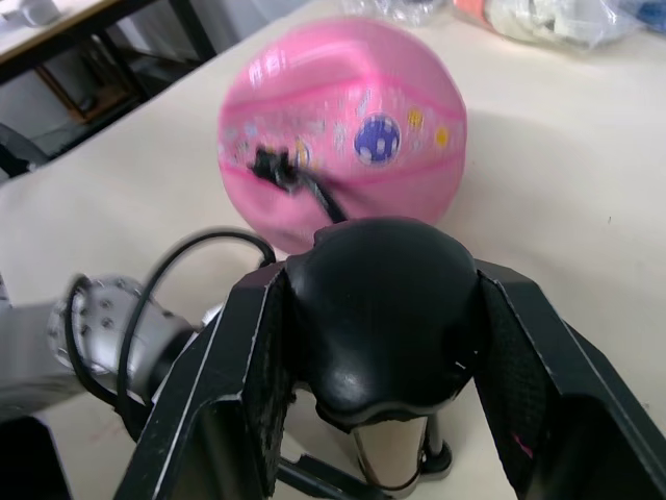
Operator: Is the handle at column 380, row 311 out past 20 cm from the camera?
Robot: No.
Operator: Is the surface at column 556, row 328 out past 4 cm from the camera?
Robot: Yes.
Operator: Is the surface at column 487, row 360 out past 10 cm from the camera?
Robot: No.
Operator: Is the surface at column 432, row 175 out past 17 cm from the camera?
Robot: Yes.
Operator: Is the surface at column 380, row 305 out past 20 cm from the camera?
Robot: No.
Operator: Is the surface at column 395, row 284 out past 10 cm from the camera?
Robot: No.
